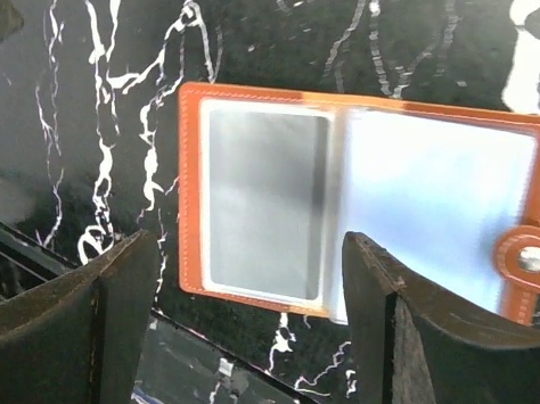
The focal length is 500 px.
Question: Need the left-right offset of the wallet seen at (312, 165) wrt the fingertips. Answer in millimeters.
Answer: Right 26 millimeters.

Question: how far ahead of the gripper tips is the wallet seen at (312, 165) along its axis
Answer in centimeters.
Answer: 5.7 centimeters.

